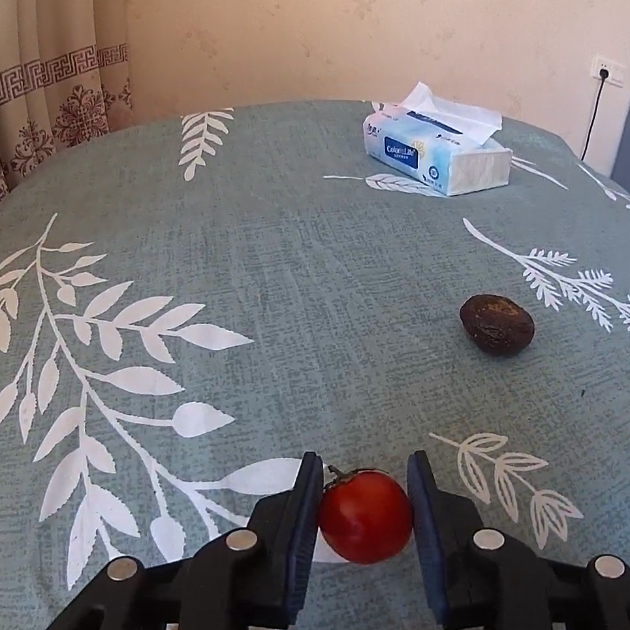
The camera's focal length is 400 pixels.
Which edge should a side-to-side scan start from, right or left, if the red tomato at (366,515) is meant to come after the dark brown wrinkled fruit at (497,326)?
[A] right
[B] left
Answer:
A
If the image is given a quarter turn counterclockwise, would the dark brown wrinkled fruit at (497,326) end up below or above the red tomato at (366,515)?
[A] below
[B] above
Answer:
B
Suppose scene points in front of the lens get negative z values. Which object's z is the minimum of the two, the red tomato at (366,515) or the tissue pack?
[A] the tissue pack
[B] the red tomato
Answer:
A
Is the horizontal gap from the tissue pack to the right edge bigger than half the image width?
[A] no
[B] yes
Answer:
A
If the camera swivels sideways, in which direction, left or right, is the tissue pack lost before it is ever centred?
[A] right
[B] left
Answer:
B
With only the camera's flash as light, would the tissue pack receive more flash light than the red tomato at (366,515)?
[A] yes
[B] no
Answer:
B
